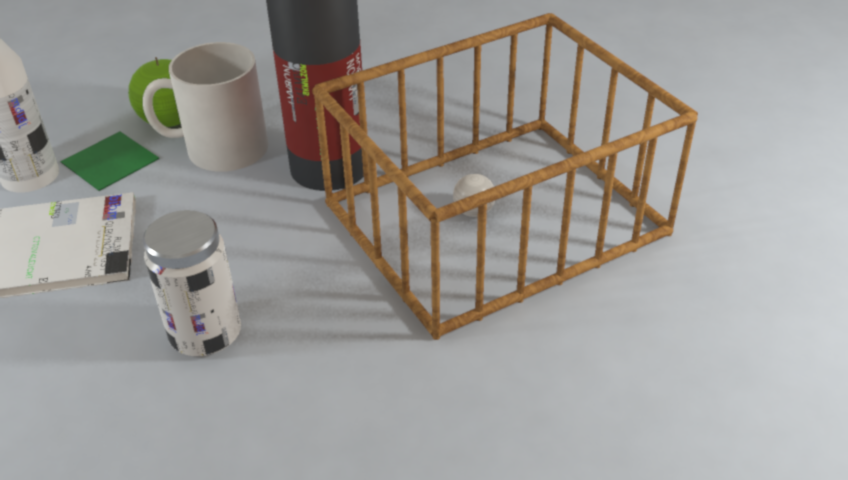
the tile at [109, 160] depth (from camera):
1.04 meters
closer: the mug at [215, 110] or the jar at [192, 282]:
The jar
estimated depth of the spot at pixel [303, 158]:
0.97 meters
foreground pick, the spot at pixel [731, 400] vs the spot at pixel [131, 63]:
The spot at pixel [731, 400]
camera range to the spot at pixel [546, 279]:
0.86 meters
line length the tile at [109, 160] to the jar at [192, 282]:
0.35 meters
the spot at pixel [162, 131] distance to camera:
1.02 meters
